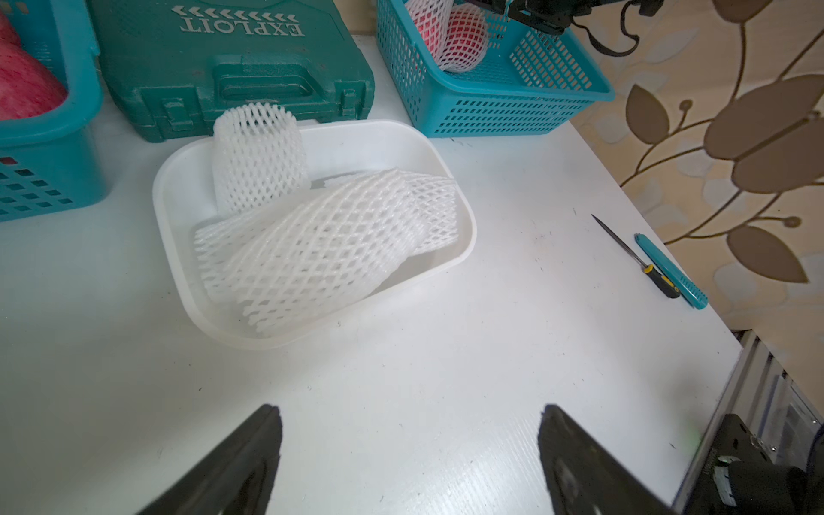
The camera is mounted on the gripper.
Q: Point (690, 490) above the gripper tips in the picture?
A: No.
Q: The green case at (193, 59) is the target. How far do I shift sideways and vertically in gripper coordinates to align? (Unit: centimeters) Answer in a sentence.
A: Move the gripper 19.7 centimetres to the left and 11.9 centimetres up.
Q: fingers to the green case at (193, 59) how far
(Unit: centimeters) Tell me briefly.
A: The gap is 33.5 centimetres.
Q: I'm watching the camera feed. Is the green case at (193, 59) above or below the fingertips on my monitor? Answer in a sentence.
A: In the frame, the green case at (193, 59) is above the fingertips.
